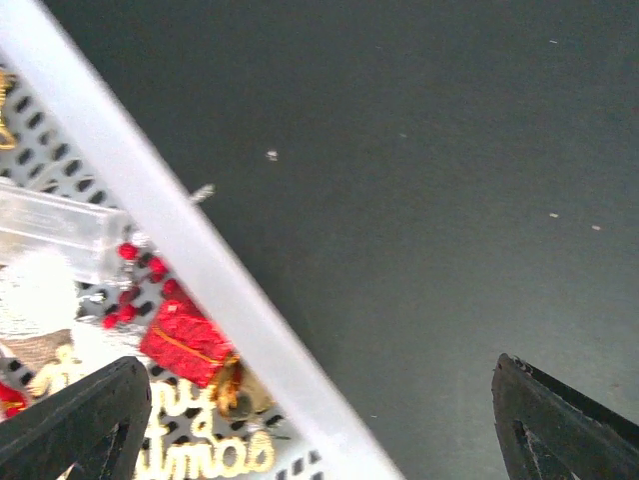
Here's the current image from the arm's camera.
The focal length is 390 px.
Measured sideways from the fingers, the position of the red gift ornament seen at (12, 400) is 15.7 cm left.
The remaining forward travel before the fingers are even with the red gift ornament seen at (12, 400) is 6.7 cm.
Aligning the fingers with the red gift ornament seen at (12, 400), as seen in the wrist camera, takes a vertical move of 8.4 cm down.
